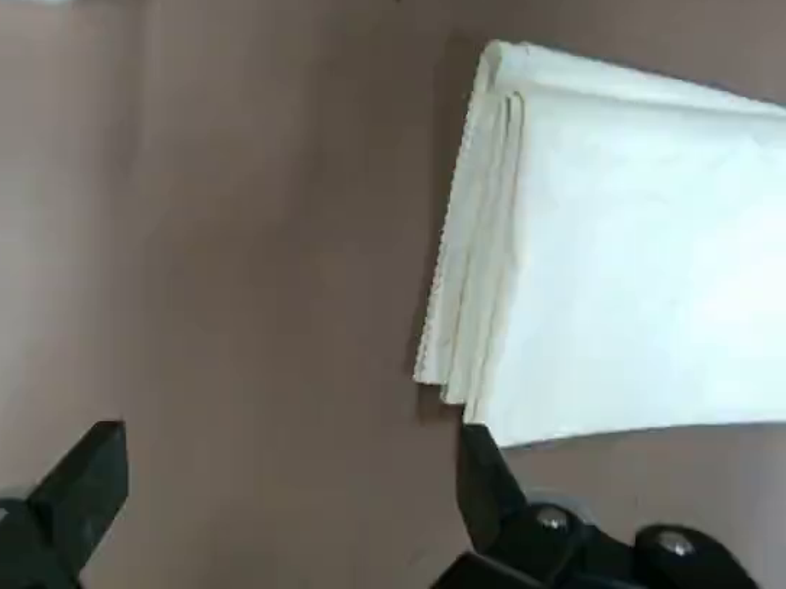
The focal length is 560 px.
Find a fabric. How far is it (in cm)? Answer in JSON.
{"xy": [607, 298], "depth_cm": 39.0}
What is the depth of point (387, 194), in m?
0.349
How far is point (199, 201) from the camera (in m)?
0.320
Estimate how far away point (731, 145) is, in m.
0.389
